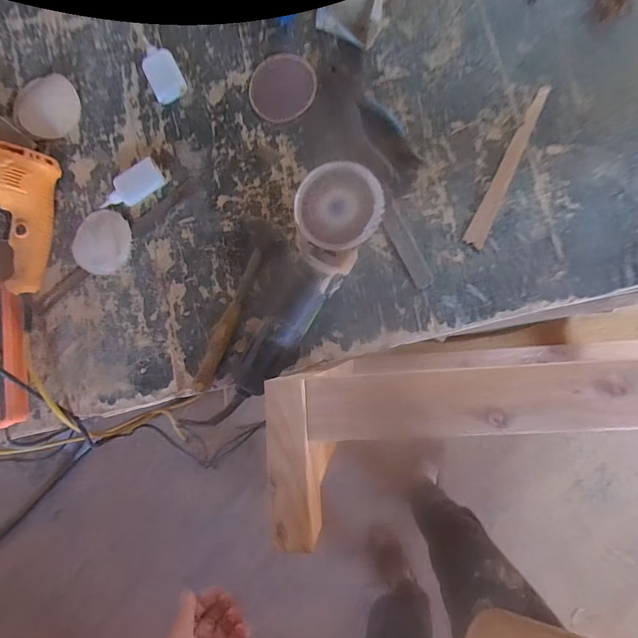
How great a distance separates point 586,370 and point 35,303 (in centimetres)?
68.1

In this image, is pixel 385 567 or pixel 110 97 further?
pixel 385 567

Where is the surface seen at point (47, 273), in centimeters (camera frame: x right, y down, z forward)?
(-39.3, -6.6, 60.0)

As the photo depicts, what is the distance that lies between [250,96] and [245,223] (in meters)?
0.187

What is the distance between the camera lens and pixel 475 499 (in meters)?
1.087

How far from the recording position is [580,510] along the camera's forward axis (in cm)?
109.0

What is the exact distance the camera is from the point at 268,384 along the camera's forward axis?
0.390 m

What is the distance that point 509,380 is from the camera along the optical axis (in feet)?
1.180

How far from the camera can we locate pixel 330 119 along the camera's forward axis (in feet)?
1.838

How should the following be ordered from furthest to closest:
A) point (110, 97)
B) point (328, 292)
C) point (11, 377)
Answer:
point (110, 97), point (11, 377), point (328, 292)

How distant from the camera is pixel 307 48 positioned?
57.5cm

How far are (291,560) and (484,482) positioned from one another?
0.608 m

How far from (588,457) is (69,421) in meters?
1.200

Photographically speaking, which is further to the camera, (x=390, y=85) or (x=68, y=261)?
(x=68, y=261)

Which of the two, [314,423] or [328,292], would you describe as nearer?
[314,423]

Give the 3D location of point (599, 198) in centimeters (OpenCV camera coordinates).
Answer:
(34.4, -14.8, 50.7)

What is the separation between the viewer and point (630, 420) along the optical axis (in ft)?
1.110

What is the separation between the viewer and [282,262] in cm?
54.5

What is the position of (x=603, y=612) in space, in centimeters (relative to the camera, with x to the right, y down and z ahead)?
(72.9, 75.4, 106.2)

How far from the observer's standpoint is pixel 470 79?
53.9 centimetres

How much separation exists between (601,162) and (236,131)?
476 millimetres

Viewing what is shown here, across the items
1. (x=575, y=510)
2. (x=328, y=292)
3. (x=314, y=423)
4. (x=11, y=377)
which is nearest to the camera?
(x=314, y=423)

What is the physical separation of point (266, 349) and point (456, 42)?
471 mm
